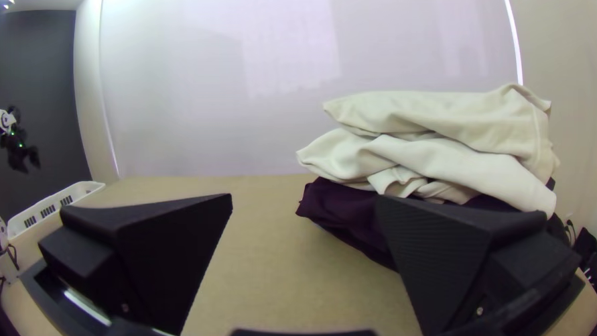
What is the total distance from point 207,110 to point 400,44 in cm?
65.4

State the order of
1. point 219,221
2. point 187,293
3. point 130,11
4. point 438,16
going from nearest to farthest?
point 187,293 < point 219,221 < point 438,16 < point 130,11

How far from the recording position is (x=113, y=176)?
1089 mm

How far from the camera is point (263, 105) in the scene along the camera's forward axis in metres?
0.684

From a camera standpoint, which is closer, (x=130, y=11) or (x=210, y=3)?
(x=210, y=3)

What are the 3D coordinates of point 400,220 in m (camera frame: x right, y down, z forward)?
(0.040, 0.022, 0.083)

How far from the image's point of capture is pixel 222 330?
18.3cm

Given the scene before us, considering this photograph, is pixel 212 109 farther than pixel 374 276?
Yes

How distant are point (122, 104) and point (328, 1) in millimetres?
1022

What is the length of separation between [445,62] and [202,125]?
32.40 inches

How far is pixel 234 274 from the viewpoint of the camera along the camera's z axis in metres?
0.268

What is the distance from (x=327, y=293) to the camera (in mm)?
221

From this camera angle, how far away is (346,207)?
0.789 ft

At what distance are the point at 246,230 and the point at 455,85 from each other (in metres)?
0.655

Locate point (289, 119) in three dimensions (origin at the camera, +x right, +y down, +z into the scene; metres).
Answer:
(-0.026, -0.144, 0.679)

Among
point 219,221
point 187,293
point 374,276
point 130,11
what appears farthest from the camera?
point 130,11

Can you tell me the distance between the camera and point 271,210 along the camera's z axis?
42.3 centimetres

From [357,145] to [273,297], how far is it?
0.655 ft

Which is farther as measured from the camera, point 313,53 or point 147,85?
point 147,85

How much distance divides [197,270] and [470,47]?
772 millimetres

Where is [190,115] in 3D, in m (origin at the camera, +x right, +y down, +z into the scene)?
(-0.396, -0.182, 0.761)

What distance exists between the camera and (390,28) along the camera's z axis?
516 mm

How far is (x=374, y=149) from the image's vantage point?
22.6 centimetres
